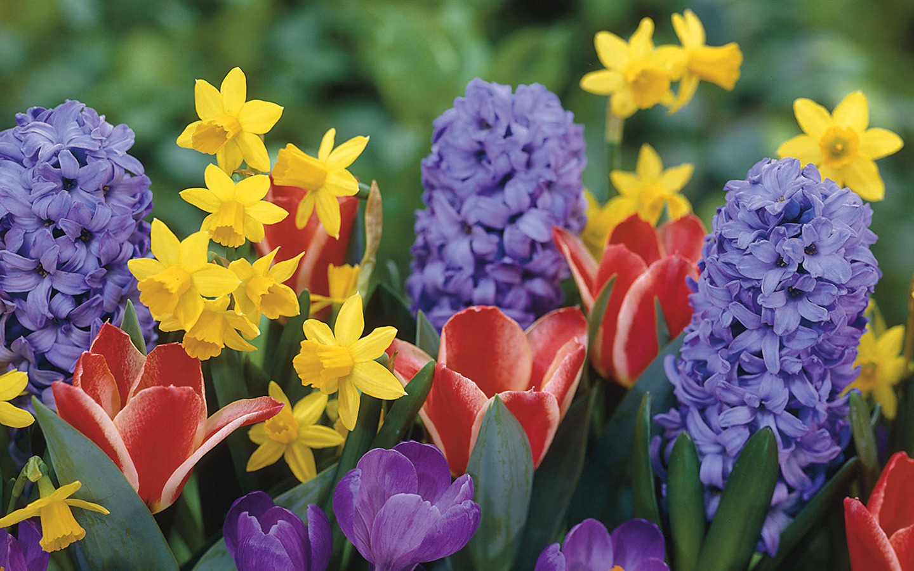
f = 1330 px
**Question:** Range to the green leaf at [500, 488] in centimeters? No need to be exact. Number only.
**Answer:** 51

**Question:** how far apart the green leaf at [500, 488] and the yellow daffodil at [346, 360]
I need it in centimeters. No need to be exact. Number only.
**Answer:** 8

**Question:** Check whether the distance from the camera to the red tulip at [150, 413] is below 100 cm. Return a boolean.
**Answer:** true

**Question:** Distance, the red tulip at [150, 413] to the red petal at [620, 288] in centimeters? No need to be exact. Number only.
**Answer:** 22

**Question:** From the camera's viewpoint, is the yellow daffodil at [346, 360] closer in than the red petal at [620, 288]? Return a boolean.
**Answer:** true

